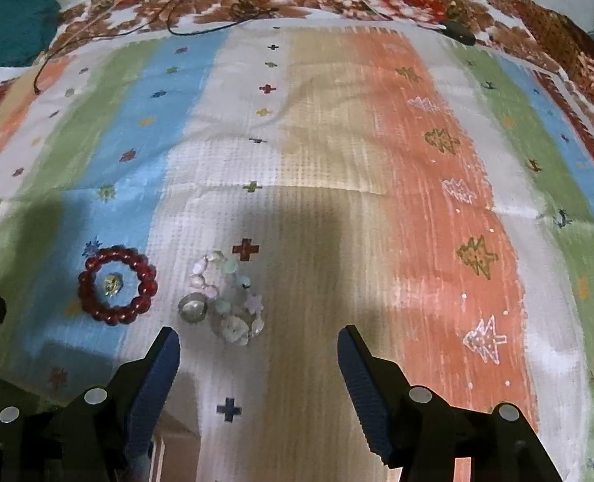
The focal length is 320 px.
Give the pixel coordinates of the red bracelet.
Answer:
(118, 285)

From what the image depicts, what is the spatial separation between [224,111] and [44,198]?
0.748 feet

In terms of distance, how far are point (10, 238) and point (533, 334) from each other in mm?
512

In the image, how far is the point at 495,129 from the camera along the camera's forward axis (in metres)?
0.332

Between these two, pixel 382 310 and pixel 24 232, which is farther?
pixel 24 232

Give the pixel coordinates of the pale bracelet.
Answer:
(226, 302)

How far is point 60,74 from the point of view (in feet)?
1.416

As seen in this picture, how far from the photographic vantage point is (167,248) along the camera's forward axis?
239 millimetres

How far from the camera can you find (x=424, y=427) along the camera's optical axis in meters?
0.064

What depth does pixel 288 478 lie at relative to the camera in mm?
155

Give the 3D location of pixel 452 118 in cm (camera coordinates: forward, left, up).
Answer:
(33.3, -18.9, 14.7)

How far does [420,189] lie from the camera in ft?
0.881

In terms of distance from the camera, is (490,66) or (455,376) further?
(490,66)

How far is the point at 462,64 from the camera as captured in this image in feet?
1.374

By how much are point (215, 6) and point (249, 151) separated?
50.3 centimetres

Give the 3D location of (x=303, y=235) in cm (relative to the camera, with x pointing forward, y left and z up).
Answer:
(24.4, -0.5, 0.4)

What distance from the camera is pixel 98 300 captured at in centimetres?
21.6

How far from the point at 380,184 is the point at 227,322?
17.1 centimetres

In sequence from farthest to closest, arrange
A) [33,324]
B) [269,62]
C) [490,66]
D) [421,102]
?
1. [490,66]
2. [269,62]
3. [421,102]
4. [33,324]
